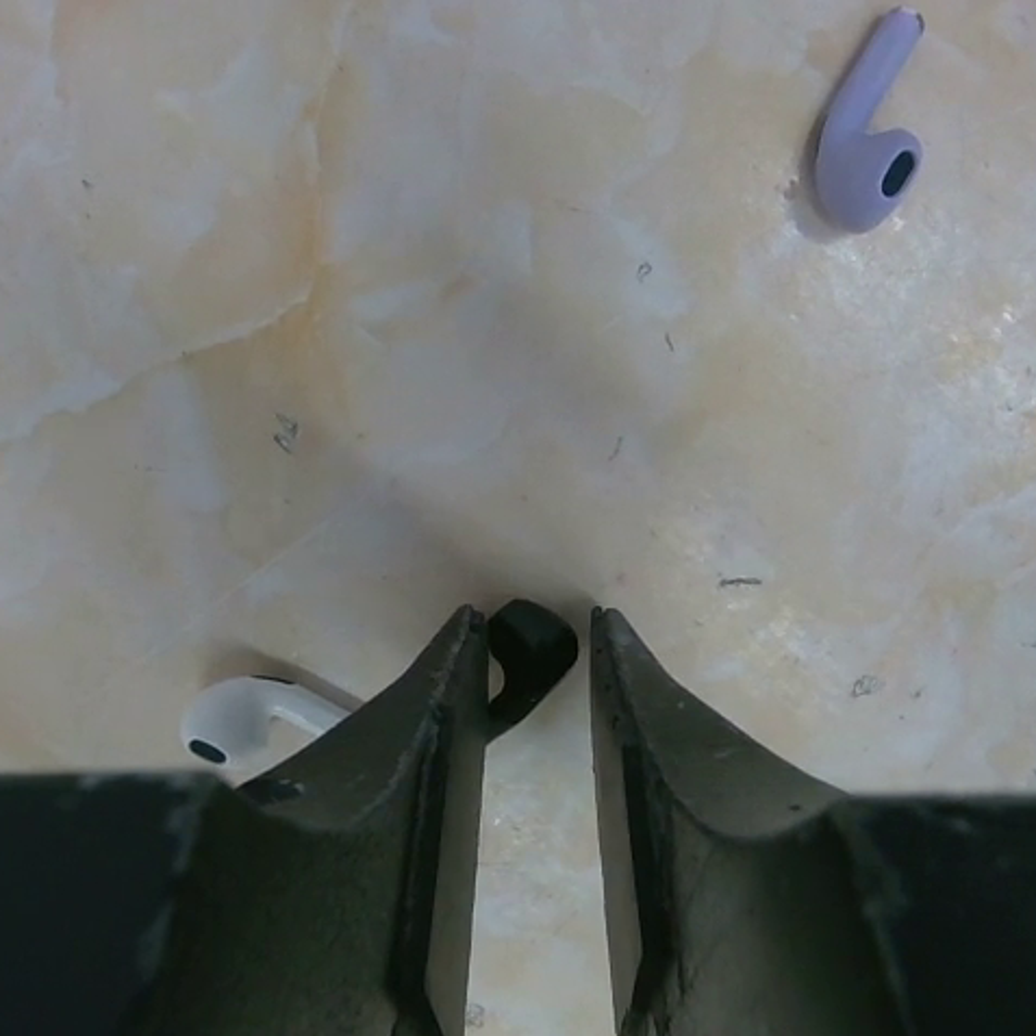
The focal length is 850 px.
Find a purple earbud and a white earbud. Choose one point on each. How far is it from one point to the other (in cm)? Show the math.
Purple earbud: at (865, 172), depth: about 12.2 cm
White earbud: at (229, 717), depth: about 14.6 cm
Offset in the image plane: about 13.1 cm
Depth offset = 14.6 - 12.2 = 2.4 cm
Distance = sqrt(offset in the image plane^2 + depth offset^2) = sqrt(13.1^2 + 2.4^2) = 13.3 cm
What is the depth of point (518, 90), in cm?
13.1
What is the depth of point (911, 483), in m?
0.145
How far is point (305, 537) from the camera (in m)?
0.148
